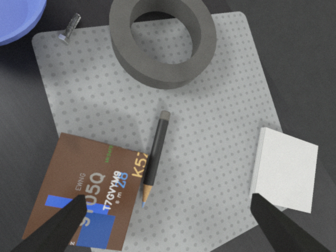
The bolt seen at (69, 30) or the tile seen at (284, 170), which one's closer?
the bolt
Assess if the pen seen at (155, 154) is at a larger distance from the camera than the spot at (244, 157).
nope
The box seen at (100, 185) or the spot at (151, 227), which one's closer?
the box seen at (100, 185)
distance from camera to the spot at (14, 188)?
~14.6 cm
